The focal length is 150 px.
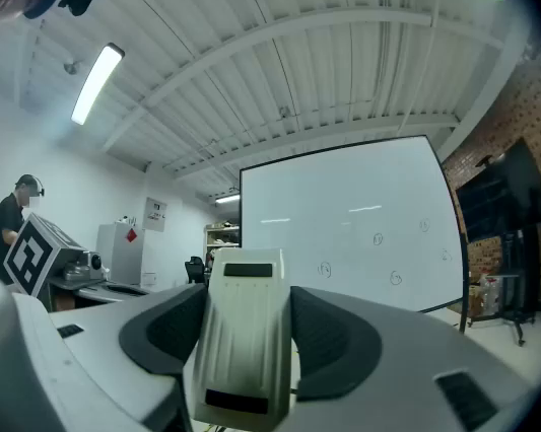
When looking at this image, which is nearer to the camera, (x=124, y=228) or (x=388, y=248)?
(x=388, y=248)

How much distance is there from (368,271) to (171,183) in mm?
3226

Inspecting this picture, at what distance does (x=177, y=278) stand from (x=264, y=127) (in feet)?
9.872

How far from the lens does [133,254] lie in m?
1.518

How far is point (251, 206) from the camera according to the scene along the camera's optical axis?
850 mm

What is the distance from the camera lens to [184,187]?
115.24 inches

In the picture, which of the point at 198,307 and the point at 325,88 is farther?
the point at 325,88

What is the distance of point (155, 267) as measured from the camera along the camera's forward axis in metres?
2.100

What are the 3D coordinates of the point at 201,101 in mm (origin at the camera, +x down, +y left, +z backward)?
(-1302, 750, -1379)

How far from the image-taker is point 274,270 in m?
0.098

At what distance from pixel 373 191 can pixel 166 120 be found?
7.184ft

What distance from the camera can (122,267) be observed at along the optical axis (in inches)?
52.44

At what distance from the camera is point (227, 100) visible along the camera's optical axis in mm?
1432

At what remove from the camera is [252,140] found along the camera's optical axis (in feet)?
6.930

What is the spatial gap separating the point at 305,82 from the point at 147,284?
3490 mm

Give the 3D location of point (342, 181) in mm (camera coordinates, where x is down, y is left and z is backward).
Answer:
(-171, -359, -726)

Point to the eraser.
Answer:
(243,361)
